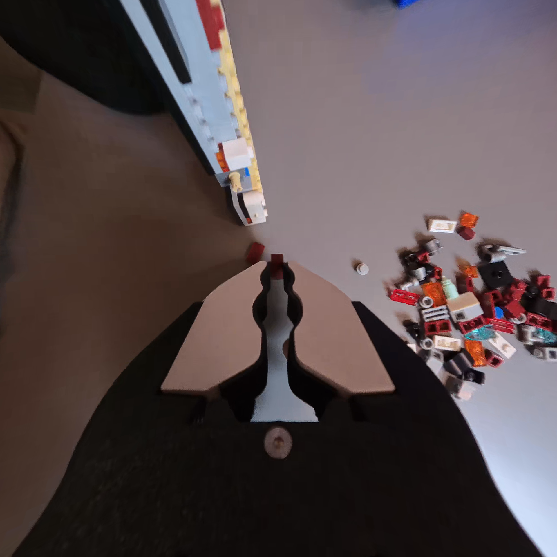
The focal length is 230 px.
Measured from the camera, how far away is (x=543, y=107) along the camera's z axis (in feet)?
0.571

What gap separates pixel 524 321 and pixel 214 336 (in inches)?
7.72

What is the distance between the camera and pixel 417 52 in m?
0.182

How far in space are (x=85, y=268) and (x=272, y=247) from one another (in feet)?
0.446

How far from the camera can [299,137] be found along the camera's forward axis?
17.7 cm

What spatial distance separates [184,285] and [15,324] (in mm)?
121

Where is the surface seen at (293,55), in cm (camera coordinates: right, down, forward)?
(1.2, -17.6, 18.5)

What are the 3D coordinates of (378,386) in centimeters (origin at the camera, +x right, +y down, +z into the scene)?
(2.7, 3.0, 6.4)

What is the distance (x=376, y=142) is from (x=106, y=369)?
0.252 m

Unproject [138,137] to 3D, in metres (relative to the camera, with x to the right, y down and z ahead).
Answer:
(-0.108, -0.109, 0.180)

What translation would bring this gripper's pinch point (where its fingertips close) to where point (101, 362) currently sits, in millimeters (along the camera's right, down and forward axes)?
(-121, 66, 16)

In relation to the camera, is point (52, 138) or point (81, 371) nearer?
point (81, 371)

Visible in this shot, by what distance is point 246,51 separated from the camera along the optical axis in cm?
18.6

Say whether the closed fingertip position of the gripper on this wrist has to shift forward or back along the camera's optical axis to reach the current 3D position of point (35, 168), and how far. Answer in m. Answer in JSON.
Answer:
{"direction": "forward", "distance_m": 0.035}

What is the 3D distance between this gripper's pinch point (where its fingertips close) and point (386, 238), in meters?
0.083

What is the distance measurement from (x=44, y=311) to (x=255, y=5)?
0.287 m

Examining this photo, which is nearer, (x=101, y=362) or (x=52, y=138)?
(x=101, y=362)

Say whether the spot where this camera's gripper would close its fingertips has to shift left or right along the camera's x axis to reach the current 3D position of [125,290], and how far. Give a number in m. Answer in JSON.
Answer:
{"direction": "left", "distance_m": 0.109}

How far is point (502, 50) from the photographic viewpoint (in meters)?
0.180

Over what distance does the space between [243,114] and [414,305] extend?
0.486 feet

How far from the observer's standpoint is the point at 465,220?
164mm

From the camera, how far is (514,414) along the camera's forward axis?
0.149 meters

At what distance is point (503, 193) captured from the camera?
0.167 m

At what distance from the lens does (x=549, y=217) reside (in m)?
0.164
